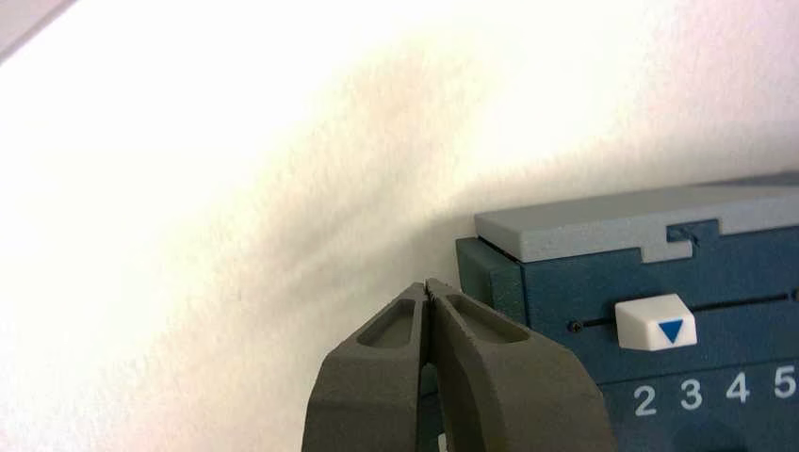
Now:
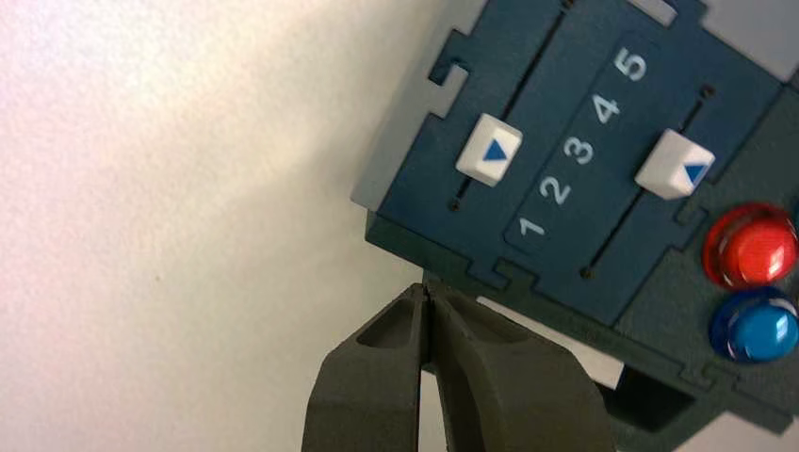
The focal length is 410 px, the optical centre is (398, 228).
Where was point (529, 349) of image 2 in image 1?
on the gripper
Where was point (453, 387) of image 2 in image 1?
on the gripper
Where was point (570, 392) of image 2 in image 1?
on the gripper
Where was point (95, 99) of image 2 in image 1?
out of view
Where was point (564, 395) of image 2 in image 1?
on the gripper
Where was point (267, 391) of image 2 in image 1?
out of view
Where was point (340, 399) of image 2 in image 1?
on the gripper
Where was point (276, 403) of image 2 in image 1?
out of view
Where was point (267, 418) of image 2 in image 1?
out of view
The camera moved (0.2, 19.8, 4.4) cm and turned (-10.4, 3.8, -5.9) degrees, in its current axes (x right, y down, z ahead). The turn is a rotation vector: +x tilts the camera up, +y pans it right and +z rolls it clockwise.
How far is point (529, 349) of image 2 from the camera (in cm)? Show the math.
In image 1: it moves with the camera, so can't triangulate
Depth ≈ 8.4 cm
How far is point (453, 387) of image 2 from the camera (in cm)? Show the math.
In image 1: it moves with the camera, so can't triangulate
Depth ≈ 10.9 cm
